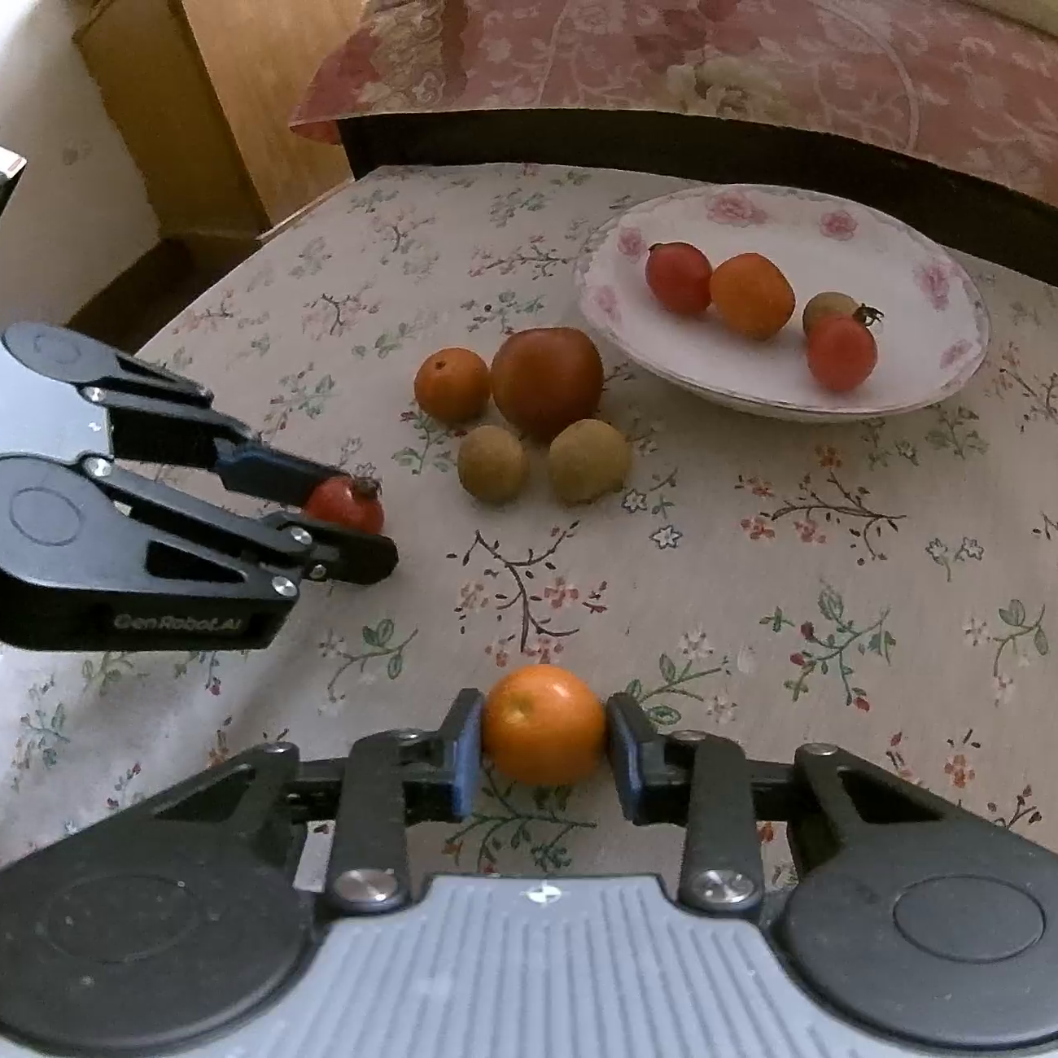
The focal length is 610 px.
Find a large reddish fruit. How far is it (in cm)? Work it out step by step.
Location: (548, 376)
Opposite edges: (492, 388), (603, 381)
Span in the image = sqrt((603 - 492)**2 + (388 - 381)**2) = 111 px
True span ~ 4.1 cm
Distance from the camera = focal length * true span / span in the image = 610 * 4.1 / 111 = 22.5 cm
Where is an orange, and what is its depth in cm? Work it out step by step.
Location: (544, 721)
Opposite edges: (544, 665), (544, 784)
Span in the image = 784 - 665 = 119 px
True span ~ 2.8 cm
Distance from the camera = focal length * true span / span in the image = 610 * 2.8 / 119 = 14.4 cm
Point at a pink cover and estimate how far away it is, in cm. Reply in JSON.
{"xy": [512, 53], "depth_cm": 32.3}
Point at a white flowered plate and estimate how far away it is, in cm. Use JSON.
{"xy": [828, 244], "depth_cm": 25.9}
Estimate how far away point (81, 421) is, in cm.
12.4
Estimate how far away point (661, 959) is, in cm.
4.5
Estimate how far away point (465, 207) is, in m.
0.363
